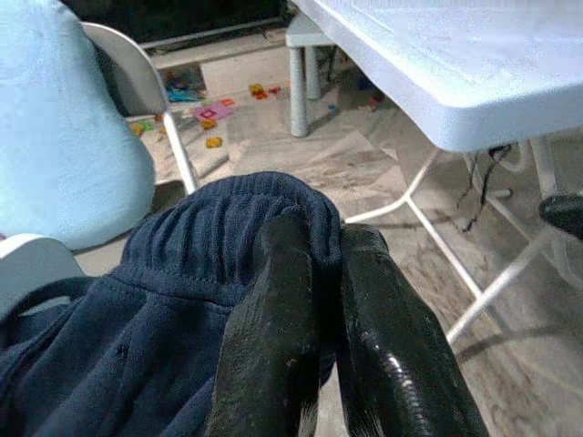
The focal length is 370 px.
### Along the viewing direction, how far away is the surface at column 97, row 27? Roughly is fine.
69 cm

### How much further away from here is the surface at column 32, row 218 than the surface at column 335, row 278? Roughly is fine.
57 cm

### Tell me if the surface at column 22, row 113 is farther away than the navy garment at column 183, row 299. It may not be in the frame, in which case answer can't see it.
Yes

